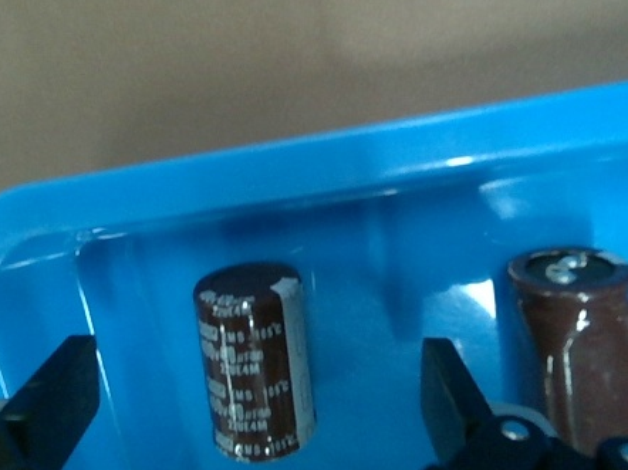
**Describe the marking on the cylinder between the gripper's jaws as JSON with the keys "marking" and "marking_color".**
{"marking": "printed text and a vertical stripe", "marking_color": "whitish"}

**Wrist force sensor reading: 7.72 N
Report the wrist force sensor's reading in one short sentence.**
The wrist force sensor reads 7.72 N.

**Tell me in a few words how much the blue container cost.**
Can't tell from the photo.

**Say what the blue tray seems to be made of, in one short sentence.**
The blue tray seems to be made of shiny plastic.

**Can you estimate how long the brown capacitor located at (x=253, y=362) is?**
5.2 centimeters

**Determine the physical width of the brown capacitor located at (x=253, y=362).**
2.8 centimeters

